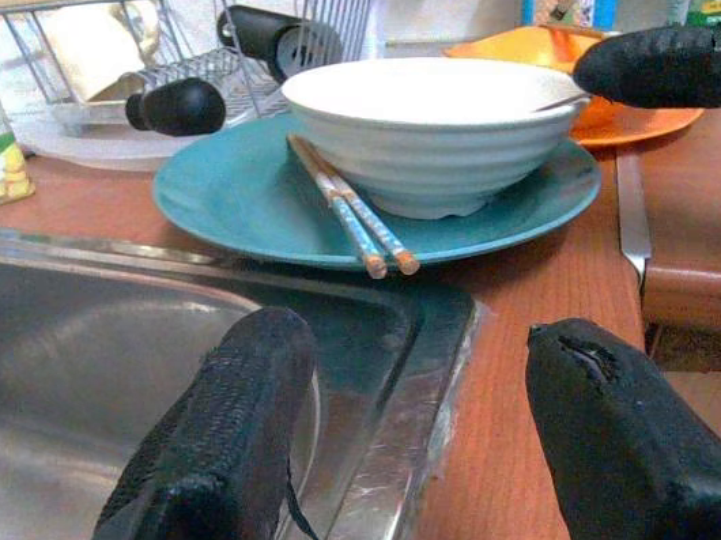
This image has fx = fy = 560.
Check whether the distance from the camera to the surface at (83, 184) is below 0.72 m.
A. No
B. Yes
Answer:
B.
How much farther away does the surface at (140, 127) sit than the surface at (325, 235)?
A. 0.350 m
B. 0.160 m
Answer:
B.
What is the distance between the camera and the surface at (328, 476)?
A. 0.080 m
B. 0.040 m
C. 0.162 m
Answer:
C.
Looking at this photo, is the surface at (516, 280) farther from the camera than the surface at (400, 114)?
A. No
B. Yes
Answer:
A.
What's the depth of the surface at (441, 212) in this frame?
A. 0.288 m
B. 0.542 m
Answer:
A.
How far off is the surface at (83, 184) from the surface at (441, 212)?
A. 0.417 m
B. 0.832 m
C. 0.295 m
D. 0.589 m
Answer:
C.
